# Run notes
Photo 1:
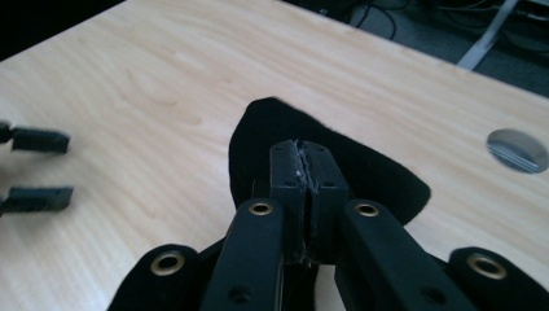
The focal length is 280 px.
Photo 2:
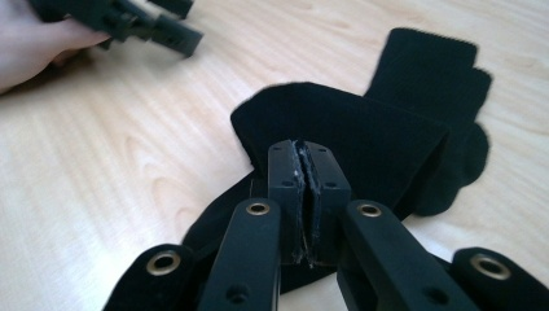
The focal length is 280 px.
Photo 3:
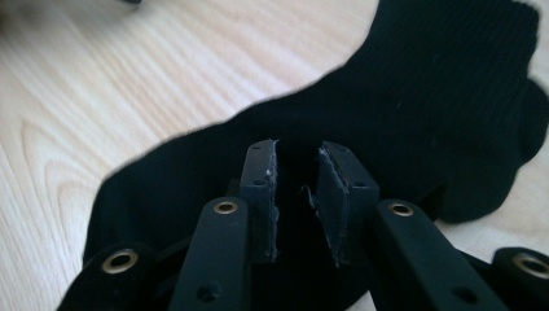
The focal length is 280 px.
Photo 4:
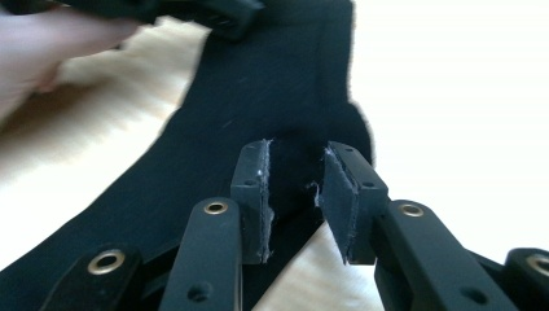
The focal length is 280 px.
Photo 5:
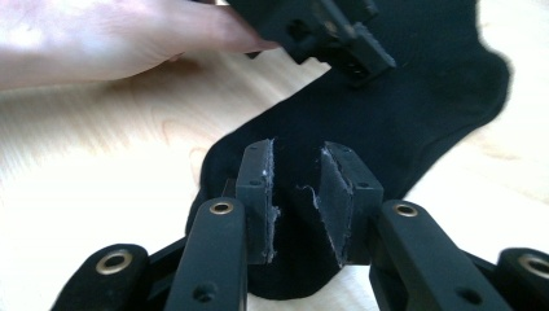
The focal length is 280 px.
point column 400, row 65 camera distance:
179 millimetres
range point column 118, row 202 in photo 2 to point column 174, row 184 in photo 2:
36 millimetres
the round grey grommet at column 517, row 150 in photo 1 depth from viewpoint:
253 millimetres
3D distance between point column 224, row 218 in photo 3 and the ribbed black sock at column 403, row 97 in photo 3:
106 millimetres
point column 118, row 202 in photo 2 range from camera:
179 millimetres
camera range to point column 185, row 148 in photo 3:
118 millimetres
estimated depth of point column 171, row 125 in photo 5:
171 millimetres
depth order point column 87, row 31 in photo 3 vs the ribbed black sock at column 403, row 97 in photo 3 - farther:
point column 87, row 31 in photo 3
